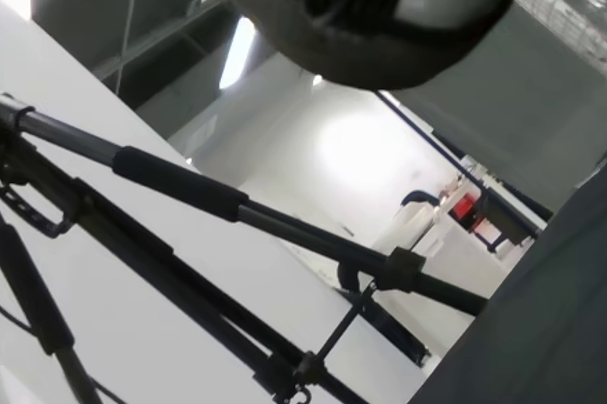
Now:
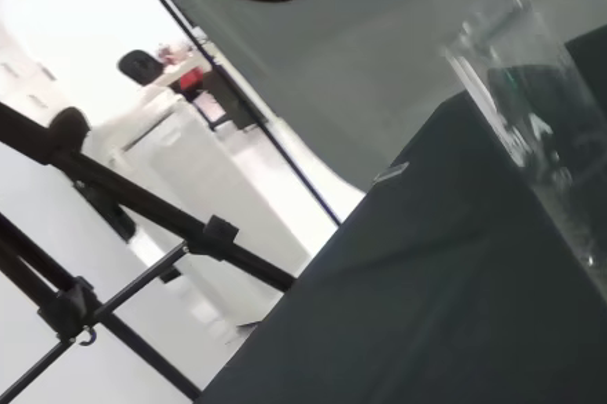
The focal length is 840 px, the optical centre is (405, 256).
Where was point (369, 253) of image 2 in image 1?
[555, 248]
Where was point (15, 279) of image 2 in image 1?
[230, 345]
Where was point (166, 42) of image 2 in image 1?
[441, 179]
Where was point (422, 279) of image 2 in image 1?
[598, 244]
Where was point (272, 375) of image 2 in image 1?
[448, 388]
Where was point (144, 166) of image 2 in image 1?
hidden
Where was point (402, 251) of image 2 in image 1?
[585, 231]
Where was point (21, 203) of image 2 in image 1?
[307, 328]
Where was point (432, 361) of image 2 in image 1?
[590, 311]
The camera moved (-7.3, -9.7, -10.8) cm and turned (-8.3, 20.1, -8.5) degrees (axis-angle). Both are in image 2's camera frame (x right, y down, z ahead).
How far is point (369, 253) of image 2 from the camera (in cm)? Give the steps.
In image 1: (555, 248)
Lens distortion: small
Without the rotation = (555, 248) rotated by (8.3, -20.1, 8.5) degrees = (267, 125)
Disparity in y = 125 - 253 = -128 px
Pixels from centre = 125 - 256 = -131 px
Depth = (focal length × move down - pixels from centre × move ahead) / disparity = (840 × (-9.7) - (-131) × (-10.8)) / (-128) = (-8148 - 1414.8) / (-128) = -9562.8 / (-128) = 74.7 cm
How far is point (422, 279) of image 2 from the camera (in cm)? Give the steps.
In image 1: (598, 244)
Lens distortion: small
Without the rotation = (598, 244) rotated by (8.3, -20.1, 8.5) degrees = (309, 128)
Disparity in y = 128 - 279 = -151 px
Pixels from centre = 128 - 256 = -128 px
Depth = (focal length × move down - pixels from centre × move ahead) / disparity = (840 × (-9.7) - (-128) × (-10.8)) / (-151) = (-8148 - 1382.4) / (-151) = -9530.4 / (-151) = 63.1 cm
